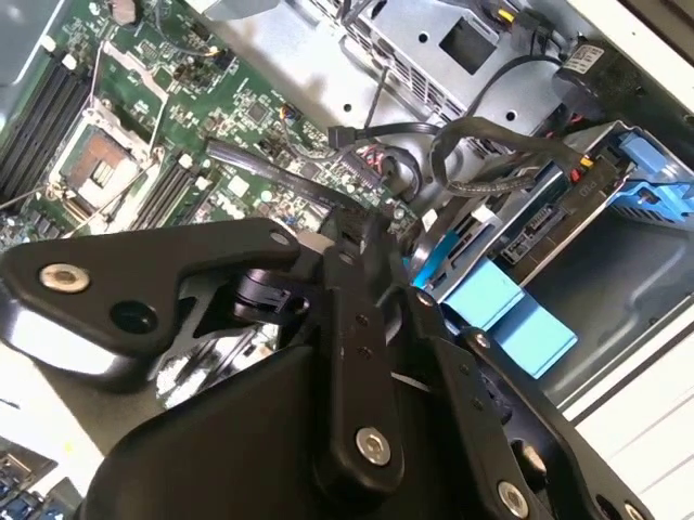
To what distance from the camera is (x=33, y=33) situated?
1.064 ft

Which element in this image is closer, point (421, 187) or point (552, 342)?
point (552, 342)

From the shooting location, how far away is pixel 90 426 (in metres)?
0.060

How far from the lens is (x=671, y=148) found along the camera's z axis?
0.168m

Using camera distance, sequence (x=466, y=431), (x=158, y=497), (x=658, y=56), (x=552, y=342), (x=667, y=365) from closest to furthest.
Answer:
1. (x=158, y=497)
2. (x=466, y=431)
3. (x=658, y=56)
4. (x=552, y=342)
5. (x=667, y=365)

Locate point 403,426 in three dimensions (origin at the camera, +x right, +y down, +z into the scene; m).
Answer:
(0.011, 0.031, 0.078)

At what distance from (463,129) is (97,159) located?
318 millimetres

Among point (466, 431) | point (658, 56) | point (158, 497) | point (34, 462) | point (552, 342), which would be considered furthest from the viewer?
point (34, 462)

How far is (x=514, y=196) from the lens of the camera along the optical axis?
217mm

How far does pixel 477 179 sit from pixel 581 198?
0.236 ft

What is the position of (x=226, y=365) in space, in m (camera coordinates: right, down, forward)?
(-0.099, 0.089, 0.356)

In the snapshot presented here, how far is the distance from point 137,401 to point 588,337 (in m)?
0.204

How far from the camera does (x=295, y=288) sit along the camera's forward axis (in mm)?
105

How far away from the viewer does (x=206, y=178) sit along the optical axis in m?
0.327

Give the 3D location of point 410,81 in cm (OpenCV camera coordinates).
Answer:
(4.1, -11.3, 27.3)

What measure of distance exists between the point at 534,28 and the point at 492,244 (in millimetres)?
101

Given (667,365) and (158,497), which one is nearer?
(158,497)

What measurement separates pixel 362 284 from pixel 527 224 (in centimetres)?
10.8

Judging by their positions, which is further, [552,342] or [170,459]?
[552,342]

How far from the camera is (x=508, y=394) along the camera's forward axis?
0.099 meters

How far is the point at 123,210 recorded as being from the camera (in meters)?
0.349

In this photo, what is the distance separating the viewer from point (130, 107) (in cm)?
33.4

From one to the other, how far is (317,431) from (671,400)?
0.378 m
